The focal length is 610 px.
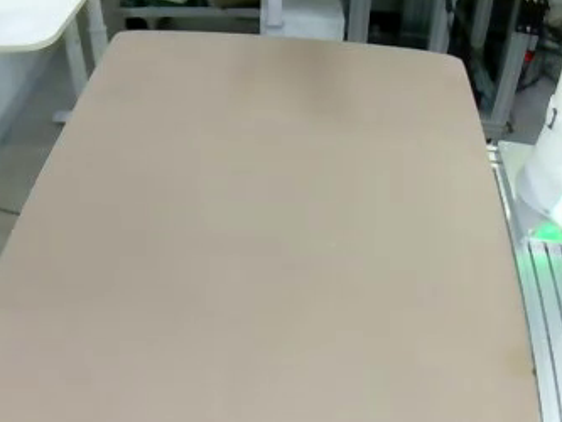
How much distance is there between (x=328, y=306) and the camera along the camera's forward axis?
64.0cm

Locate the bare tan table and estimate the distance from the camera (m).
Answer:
(267, 267), 0.674 m

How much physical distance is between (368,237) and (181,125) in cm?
31.6

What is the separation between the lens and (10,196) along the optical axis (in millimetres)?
2059

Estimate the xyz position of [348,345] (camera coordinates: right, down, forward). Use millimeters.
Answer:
(70, 134, 607)

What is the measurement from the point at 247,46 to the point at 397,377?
64.1 centimetres

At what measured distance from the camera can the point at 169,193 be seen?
753mm

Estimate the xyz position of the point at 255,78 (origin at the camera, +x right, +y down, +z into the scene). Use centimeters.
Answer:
(-3.6, -20.8, 94.4)

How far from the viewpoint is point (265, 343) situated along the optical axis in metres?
0.60

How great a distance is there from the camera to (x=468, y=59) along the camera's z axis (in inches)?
92.87

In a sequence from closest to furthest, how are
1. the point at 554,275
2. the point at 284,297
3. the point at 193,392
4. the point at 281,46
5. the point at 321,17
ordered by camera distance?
1. the point at 193,392
2. the point at 284,297
3. the point at 554,275
4. the point at 281,46
5. the point at 321,17

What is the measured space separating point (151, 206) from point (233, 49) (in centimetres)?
39.3

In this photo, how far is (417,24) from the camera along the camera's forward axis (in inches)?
101.20

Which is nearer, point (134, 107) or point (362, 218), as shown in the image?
point (362, 218)

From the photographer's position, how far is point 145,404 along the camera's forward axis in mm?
546

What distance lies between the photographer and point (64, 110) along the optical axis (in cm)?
241.9

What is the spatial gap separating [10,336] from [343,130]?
0.52m

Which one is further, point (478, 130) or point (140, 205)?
point (478, 130)
